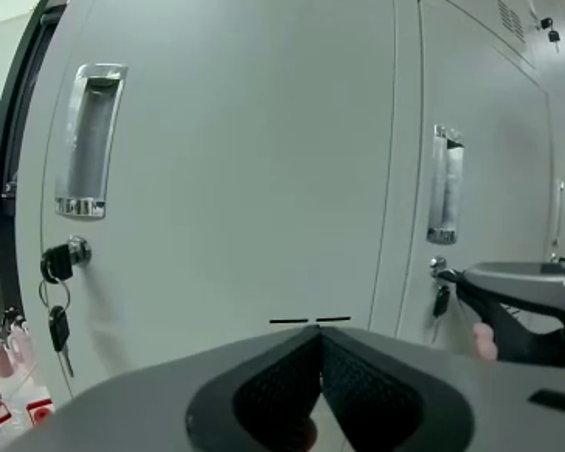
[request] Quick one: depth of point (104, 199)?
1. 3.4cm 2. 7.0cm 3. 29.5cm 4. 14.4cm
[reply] 4
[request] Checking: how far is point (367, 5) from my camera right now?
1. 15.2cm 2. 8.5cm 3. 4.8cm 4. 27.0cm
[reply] 1
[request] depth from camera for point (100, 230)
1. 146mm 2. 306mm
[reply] 1
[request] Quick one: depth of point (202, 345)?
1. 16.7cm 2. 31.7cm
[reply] 1
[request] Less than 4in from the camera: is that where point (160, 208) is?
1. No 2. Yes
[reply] 1
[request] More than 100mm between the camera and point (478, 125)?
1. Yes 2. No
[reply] 1
